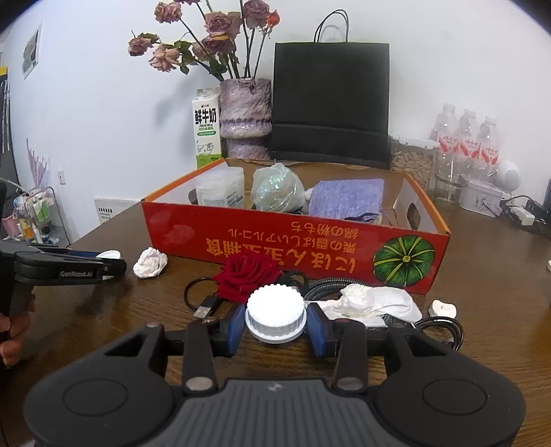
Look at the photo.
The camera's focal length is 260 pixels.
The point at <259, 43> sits 51.5cm from the camera.
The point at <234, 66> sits 46.5cm from the camera.
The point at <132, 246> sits 32.2cm from the camera.
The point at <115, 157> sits 87.2cm from the camera.
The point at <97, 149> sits 88.4cm from the camera.
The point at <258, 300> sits 14.8cm from the camera.
